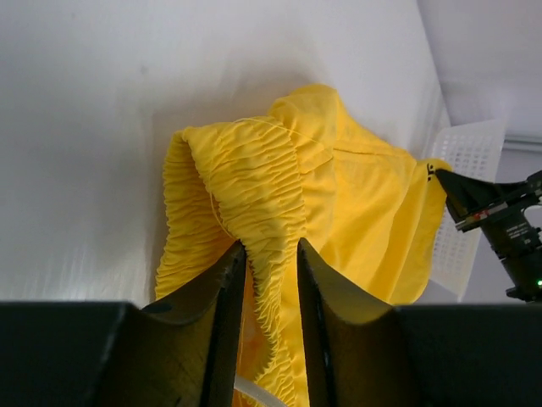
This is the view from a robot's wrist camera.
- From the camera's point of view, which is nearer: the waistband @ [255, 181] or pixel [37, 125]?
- pixel [37, 125]
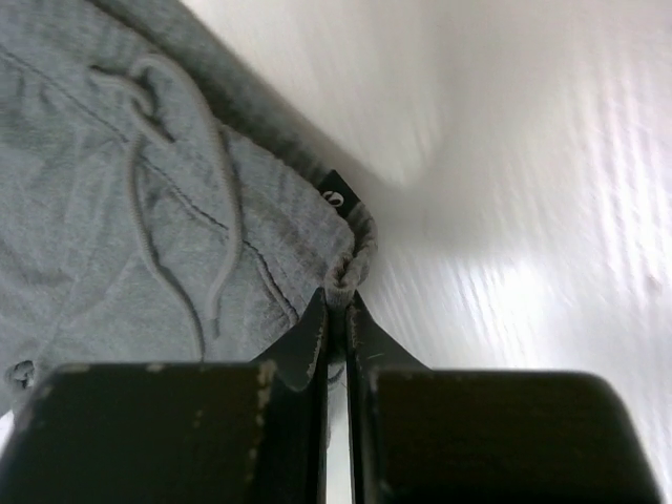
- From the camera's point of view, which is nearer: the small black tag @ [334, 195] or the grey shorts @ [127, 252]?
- the small black tag
